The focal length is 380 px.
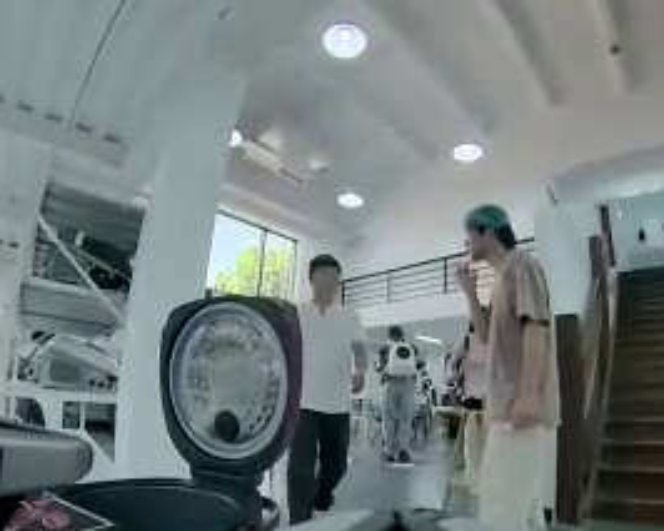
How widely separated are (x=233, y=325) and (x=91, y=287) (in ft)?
4.135

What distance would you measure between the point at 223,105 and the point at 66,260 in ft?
3.285

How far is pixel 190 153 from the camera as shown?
1.683 m

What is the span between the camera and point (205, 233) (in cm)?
162.9

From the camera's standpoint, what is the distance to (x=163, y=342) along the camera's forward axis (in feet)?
1.984

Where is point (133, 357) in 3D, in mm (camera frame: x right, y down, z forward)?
(-752, 325, 1337)

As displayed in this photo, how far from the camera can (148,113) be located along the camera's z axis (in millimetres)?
2661

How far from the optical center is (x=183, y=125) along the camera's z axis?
1.694m

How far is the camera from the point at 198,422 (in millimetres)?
550

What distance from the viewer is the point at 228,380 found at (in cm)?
54.4

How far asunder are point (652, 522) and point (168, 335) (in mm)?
2586

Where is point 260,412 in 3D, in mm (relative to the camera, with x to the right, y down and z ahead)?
(-104, 203, 504)

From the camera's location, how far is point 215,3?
181.0cm

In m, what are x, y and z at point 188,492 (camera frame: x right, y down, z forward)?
(-0.212, 0.308, 0.463)

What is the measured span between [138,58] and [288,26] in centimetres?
111.7

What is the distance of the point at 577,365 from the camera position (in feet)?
6.119

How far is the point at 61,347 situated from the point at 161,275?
69.7cm

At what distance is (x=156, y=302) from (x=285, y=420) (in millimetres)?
1143
